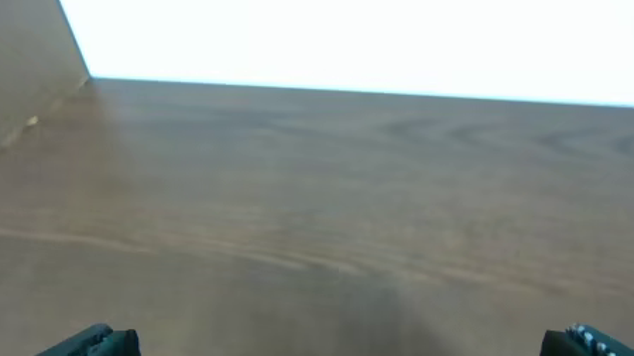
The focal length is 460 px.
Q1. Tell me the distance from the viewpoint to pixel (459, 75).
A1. The estimated depth of pixel (459, 75) from the camera is 0.659 metres.

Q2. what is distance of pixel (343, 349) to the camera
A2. The z-distance from the camera to pixel (343, 349) is 0.380 metres.

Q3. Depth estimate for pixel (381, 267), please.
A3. From where the picture was taken, pixel (381, 267) is about 0.442 metres away.

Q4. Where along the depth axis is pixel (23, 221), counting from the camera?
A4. Pixel (23, 221) has a depth from the camera of 0.528 metres.

